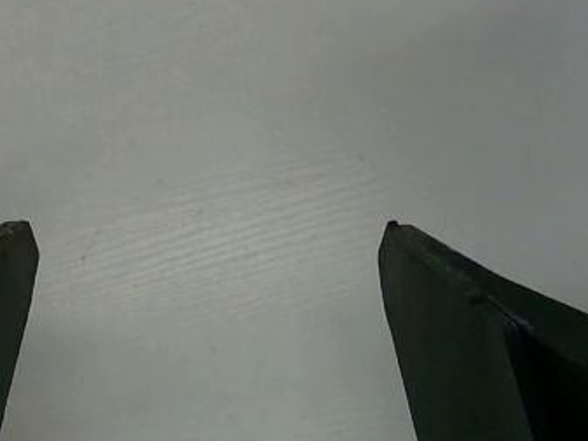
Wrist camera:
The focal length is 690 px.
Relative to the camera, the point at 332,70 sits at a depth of 37.6 centimetres.
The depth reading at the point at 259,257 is 37.5 centimetres.
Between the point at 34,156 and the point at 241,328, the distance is 16.4 centimetres.
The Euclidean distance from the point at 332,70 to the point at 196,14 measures 8.8 centimetres.
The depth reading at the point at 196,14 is 39.2 centimetres.
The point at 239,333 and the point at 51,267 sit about 11.9 centimetres from each other.
